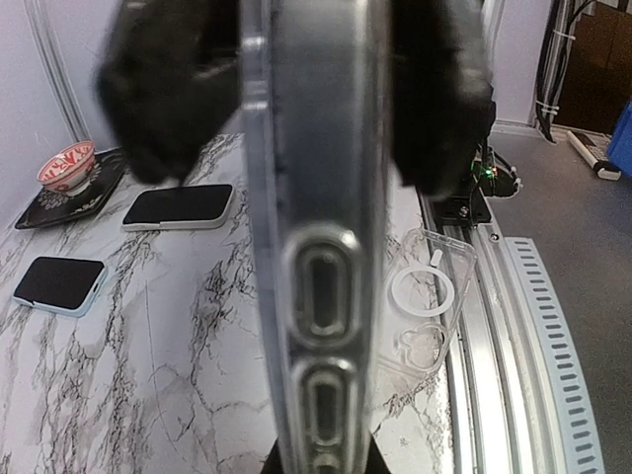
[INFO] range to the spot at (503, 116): 21.7 in.
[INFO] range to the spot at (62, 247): 14.7 in.
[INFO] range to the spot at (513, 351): 9.5 in.
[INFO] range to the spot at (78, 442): 7.7 in.
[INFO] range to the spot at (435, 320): 10.6 in.
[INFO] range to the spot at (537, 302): 10.7 in.
